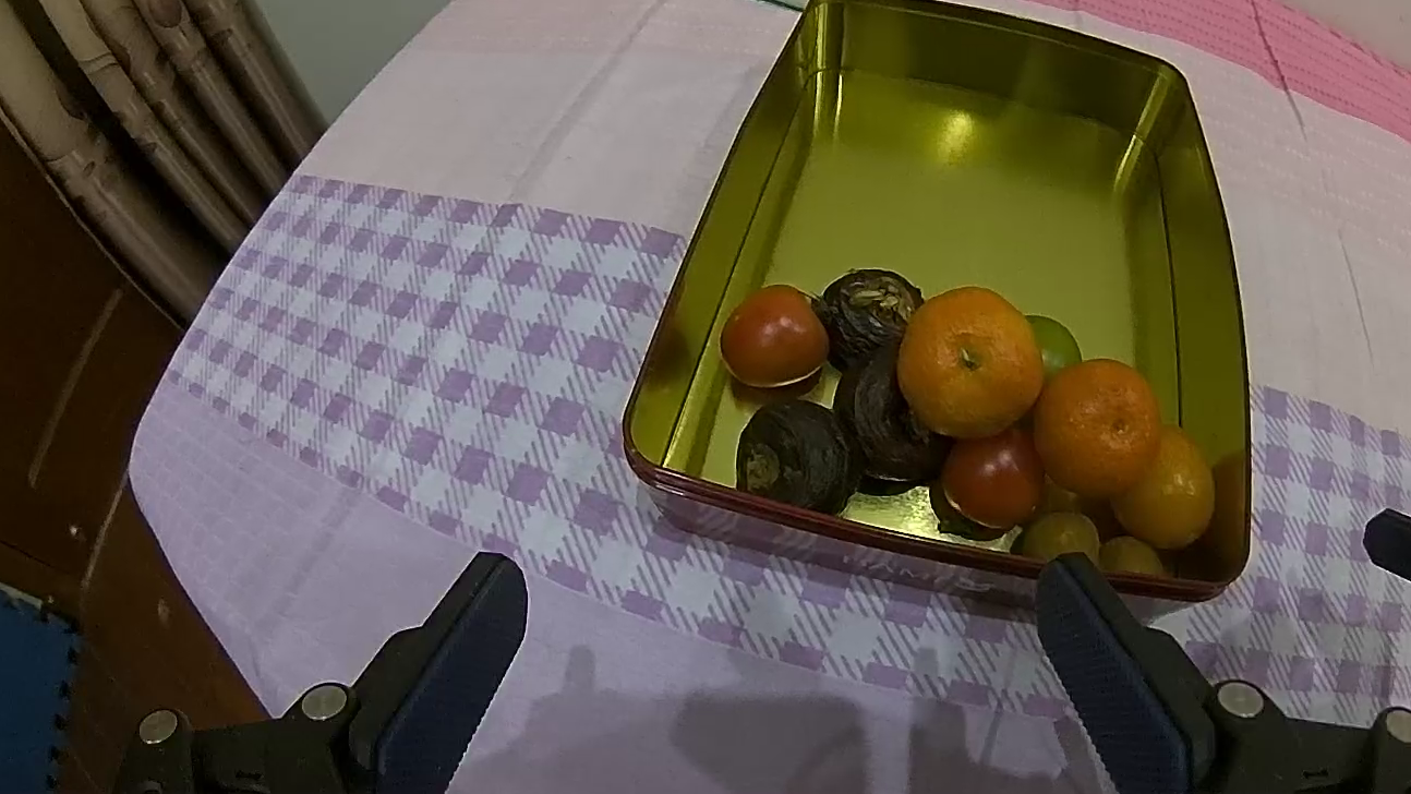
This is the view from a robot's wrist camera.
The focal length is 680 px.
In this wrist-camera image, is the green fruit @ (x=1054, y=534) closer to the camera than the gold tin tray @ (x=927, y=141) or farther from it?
closer

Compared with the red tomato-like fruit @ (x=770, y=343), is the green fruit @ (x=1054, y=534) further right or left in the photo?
right

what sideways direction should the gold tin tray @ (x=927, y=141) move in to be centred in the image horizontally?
left

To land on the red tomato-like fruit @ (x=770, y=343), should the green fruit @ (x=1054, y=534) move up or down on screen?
up

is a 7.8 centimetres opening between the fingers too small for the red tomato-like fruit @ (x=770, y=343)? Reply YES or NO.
NO

